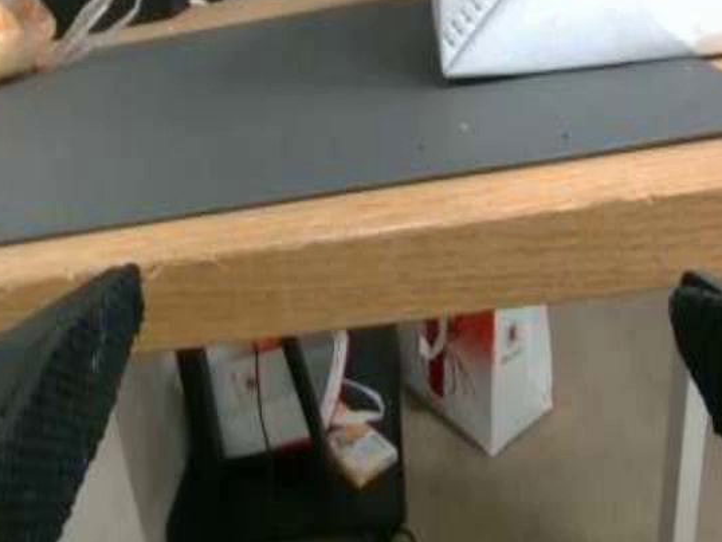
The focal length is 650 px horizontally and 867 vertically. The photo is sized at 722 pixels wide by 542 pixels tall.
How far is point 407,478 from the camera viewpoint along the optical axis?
131.3 cm

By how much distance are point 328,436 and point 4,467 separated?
3.994 ft

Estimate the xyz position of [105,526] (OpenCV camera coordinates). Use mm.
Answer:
(-438, 328, 1108)

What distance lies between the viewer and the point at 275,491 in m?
1.237

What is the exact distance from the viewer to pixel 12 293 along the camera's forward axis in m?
0.190

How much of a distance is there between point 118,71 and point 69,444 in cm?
39.4

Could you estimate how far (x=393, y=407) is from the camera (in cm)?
133.5

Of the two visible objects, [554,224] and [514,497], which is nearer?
[554,224]

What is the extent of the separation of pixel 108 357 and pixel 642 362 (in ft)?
5.180

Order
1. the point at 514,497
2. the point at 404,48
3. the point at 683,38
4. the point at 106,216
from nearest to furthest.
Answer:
the point at 106,216 → the point at 683,38 → the point at 404,48 → the point at 514,497

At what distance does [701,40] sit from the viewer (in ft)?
0.885

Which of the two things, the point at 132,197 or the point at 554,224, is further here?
the point at 132,197

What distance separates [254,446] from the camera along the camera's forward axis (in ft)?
4.282

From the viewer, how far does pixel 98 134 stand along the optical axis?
31.1 centimetres

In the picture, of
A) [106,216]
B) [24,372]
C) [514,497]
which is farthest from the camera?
[514,497]

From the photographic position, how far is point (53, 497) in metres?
0.087

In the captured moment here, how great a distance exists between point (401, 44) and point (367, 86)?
0.076 metres

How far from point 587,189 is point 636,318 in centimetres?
160.3

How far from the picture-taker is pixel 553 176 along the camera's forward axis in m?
0.195

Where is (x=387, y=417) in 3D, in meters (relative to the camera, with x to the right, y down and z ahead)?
(0.051, 0.220, 1.308)

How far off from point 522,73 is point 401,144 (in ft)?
0.269

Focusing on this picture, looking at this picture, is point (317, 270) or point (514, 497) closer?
point (317, 270)

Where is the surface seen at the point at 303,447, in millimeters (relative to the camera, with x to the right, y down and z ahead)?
(-116, 266, 1313)
